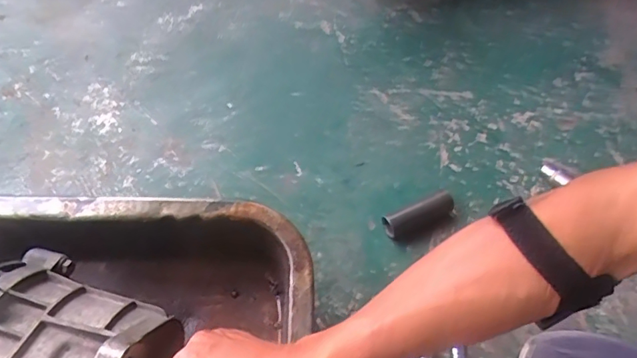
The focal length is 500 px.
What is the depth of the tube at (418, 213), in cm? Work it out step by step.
Endpoints: (386, 234), (454, 203)
Actual size: about 8.5 cm
Size in the image = sqrt((454 - 386)^2 + (234 - 203)^2) = 75 px
Distance = focal length * actual size / size in the image = 500 * 8.5 / 75 = 56.7 cm
